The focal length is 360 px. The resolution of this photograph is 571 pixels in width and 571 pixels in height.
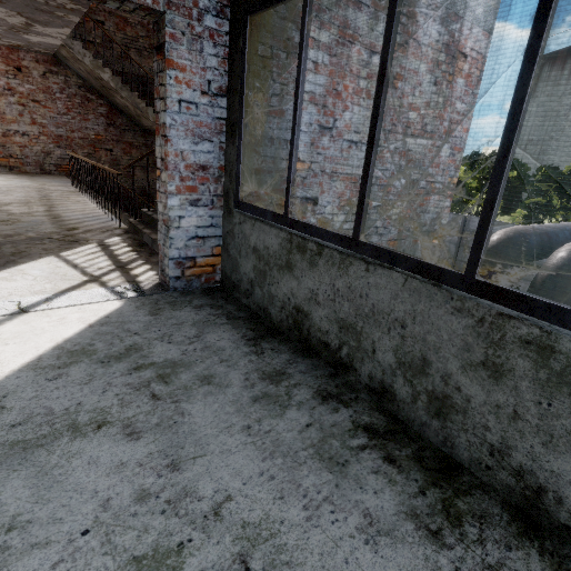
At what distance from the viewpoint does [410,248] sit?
5440mm

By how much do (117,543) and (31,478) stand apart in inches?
19.7

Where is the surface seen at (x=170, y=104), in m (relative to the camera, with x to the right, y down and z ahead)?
(-0.91, -1.44, 2.84)

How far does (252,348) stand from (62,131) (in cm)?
1160

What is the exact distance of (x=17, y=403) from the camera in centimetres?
186

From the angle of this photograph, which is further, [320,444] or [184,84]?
[184,84]

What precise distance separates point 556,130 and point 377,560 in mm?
90057

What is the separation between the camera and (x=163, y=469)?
156 centimetres

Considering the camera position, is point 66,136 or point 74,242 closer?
point 74,242

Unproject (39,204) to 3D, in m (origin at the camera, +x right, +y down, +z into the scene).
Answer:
(-4.42, -1.46, 6.56)

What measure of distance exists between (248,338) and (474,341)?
62.9 inches

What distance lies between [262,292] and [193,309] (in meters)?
0.61

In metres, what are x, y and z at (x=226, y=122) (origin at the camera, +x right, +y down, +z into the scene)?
(-0.52, -1.44, 3.14)

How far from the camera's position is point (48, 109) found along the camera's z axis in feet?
34.3

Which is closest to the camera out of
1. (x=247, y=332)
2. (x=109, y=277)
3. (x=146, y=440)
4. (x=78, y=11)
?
(x=146, y=440)

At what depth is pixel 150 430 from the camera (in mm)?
1765

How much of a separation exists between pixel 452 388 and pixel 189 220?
8.31 feet

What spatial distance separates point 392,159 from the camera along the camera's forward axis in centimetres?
454

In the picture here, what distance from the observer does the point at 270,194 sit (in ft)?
12.0

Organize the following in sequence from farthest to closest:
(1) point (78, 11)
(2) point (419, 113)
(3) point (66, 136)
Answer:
(3) point (66, 136), (1) point (78, 11), (2) point (419, 113)

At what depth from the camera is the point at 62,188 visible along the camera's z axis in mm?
8684

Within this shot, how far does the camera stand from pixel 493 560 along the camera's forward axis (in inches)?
51.2

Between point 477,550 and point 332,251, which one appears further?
point 332,251
